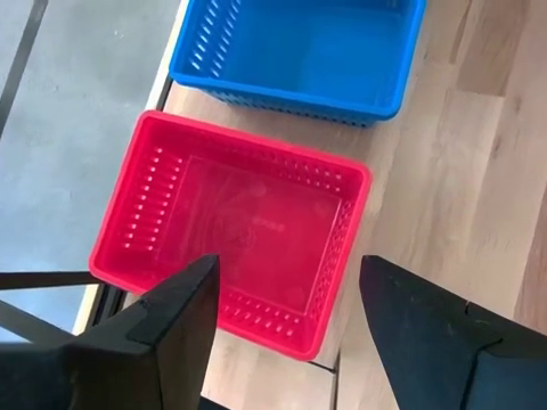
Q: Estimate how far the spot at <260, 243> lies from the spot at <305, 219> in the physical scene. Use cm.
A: approx. 4.1 cm
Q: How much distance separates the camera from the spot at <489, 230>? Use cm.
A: approx. 29.3 cm
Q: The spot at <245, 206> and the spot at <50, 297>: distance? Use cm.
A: approx. 108.4 cm
